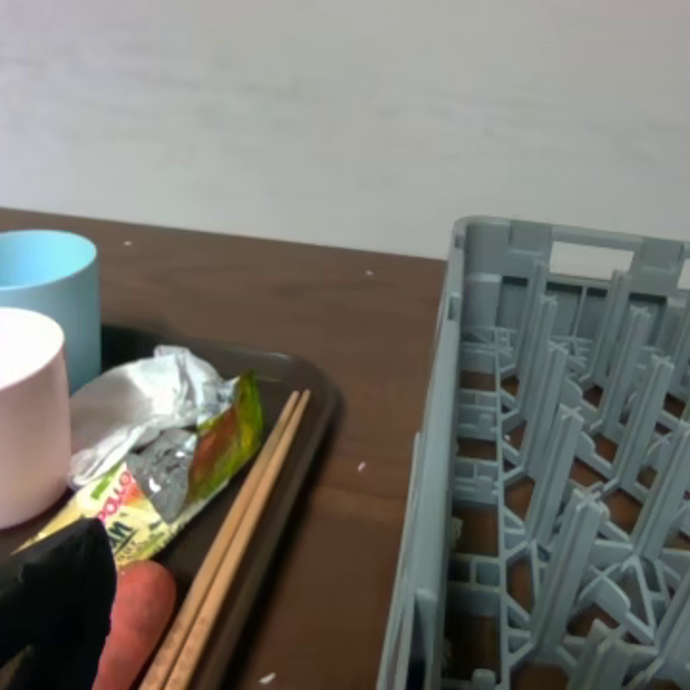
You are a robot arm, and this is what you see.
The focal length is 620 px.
> To set a cup down right next to the light-blue cup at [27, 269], which side of the image should it go on, left or right?
(A) left
(B) right
A
> If the camera image were accidentally flipped horizontally once, which side of the gripper would the light-blue cup be on, right or left?
(A) left
(B) right
B
